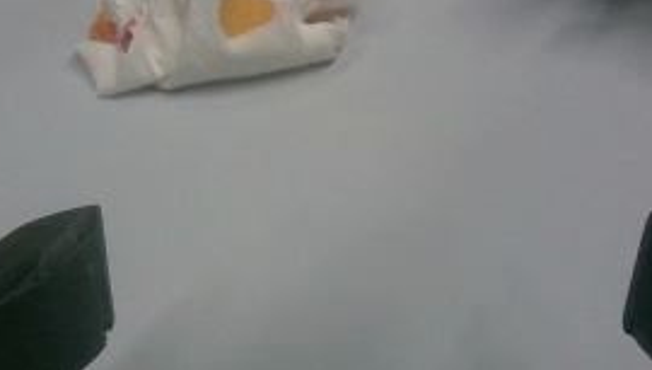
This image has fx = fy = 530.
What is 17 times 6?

It's 102.

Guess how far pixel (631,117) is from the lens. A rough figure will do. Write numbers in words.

two hundred forty-five millimetres

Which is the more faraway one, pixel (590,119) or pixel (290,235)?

pixel (590,119)

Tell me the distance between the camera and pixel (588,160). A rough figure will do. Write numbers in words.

two hundred twenty-four millimetres

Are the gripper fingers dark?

Yes, they are dark.

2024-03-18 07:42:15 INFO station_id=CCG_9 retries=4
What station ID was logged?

The logged station ID is CCG_9.

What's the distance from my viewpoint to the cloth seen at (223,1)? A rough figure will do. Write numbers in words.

two hundred forty-eight millimetres

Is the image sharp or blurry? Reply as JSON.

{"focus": "blurry"}

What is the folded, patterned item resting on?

It is resting on a plain pale grey surface.

